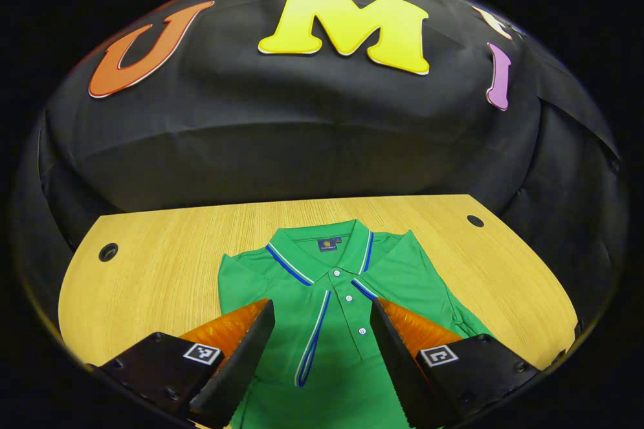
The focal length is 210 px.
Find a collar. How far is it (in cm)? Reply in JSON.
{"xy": [294, 259], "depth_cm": 27.2}
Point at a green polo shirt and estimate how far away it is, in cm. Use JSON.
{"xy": [326, 267], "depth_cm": 26.6}
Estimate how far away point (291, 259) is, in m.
0.270
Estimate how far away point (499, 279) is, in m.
0.269
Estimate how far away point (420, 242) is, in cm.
33.8
